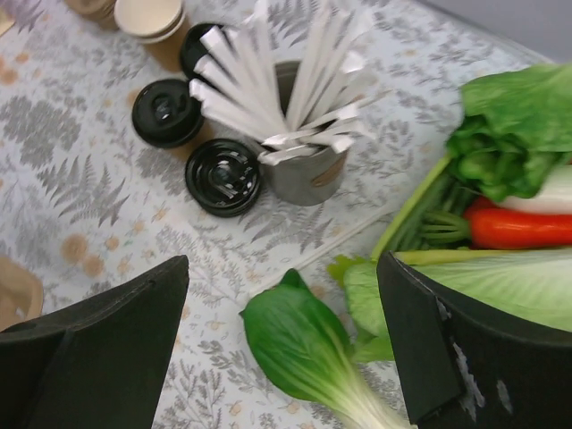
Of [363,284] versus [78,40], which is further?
[78,40]

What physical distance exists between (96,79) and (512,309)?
2.042 ft

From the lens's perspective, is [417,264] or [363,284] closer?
[363,284]

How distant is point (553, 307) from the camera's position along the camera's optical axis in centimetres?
26.1

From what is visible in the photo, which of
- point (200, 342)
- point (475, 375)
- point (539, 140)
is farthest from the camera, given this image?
point (200, 342)

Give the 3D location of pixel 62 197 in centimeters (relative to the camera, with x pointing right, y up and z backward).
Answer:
(-32.7, 3.0, -50.7)

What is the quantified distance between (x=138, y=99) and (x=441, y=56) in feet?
1.341

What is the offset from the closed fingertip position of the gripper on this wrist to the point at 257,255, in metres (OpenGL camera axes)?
(-0.035, -0.028, -0.305)

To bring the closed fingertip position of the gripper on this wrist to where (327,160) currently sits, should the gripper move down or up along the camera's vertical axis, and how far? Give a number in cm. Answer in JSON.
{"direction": "up", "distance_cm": 7.4}

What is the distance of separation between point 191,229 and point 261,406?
0.237 metres

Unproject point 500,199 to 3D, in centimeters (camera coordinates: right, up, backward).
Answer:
(20.7, 1.8, -33.6)

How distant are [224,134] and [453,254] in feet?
1.100

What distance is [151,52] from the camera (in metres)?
0.471

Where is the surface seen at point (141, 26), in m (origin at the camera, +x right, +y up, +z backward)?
(-0.180, 0.239, -0.433)

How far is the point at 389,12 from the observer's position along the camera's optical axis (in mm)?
516

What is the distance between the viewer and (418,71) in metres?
0.488

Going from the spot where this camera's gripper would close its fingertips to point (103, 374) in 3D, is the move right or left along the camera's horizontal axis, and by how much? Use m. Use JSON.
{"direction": "left", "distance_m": 0.041}

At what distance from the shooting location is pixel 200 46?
16.29 inches

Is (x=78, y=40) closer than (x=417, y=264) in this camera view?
No

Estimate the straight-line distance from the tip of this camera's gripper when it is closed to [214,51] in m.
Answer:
0.220

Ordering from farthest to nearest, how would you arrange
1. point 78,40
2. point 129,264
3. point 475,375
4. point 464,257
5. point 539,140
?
point 78,40 → point 129,264 → point 464,257 → point 539,140 → point 475,375

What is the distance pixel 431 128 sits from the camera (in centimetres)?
46.7

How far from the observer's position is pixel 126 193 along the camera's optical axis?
1.629ft

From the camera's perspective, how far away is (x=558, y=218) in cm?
31.1

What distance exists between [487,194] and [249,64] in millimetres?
260

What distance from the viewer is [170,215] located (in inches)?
18.94

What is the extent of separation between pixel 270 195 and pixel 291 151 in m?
0.203
